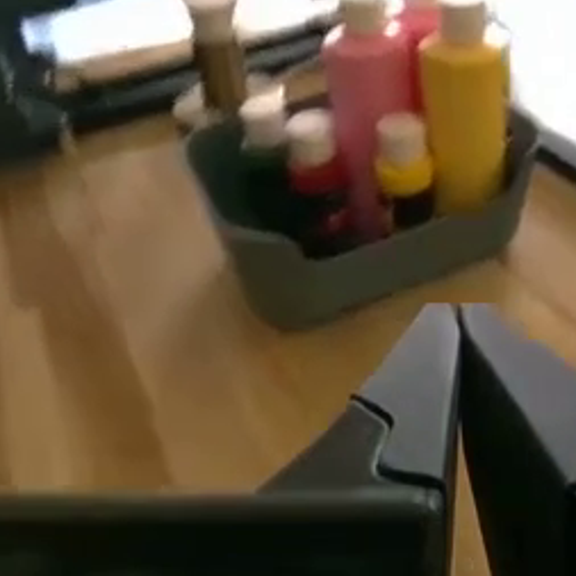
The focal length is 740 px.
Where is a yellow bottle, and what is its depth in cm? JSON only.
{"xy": [465, 101], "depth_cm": 41.6}
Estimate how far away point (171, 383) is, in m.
0.406
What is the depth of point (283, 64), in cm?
74.5
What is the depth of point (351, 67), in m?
0.422
